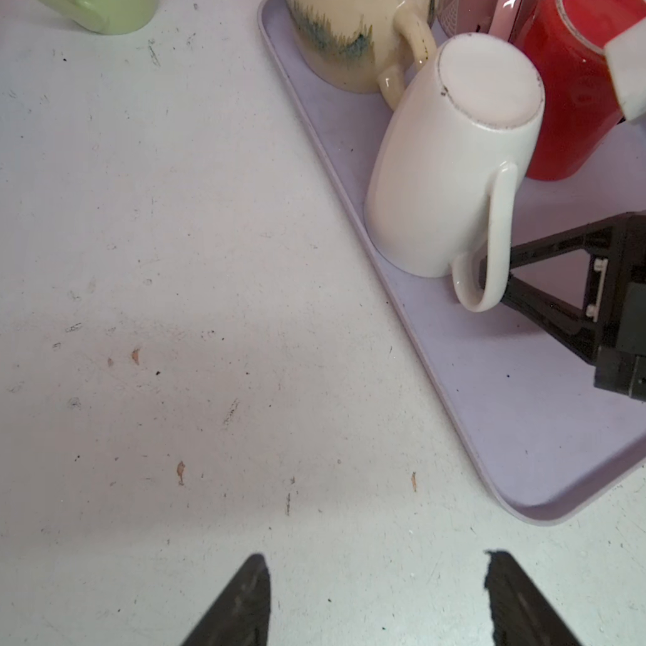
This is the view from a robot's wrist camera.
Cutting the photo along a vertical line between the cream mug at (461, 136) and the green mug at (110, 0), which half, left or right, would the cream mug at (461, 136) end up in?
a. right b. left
a.
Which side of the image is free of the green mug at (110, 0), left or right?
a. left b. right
b.
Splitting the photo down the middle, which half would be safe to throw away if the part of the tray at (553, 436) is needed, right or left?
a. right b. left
b.
